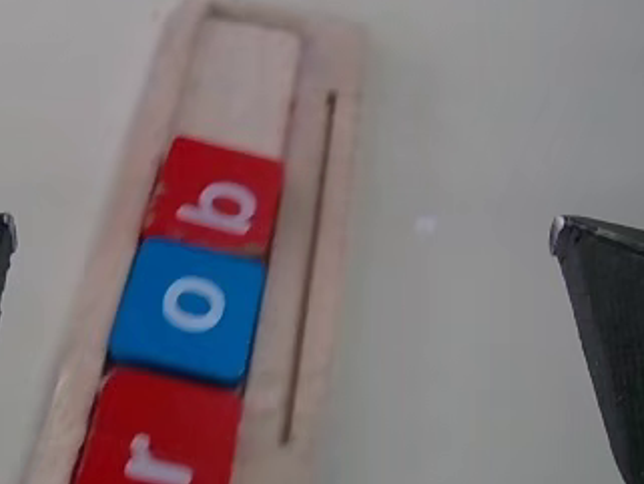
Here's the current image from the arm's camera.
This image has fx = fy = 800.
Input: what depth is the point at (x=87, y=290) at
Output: Approx. 0.186 m
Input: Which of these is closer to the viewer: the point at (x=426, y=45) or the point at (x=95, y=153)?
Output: The point at (x=95, y=153)
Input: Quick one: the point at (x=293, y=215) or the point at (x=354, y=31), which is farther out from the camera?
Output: The point at (x=354, y=31)
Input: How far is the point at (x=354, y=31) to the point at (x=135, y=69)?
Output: Approx. 0.070 m
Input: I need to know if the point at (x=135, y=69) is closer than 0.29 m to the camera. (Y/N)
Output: Y
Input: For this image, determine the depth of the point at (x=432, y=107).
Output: Approx. 0.243 m
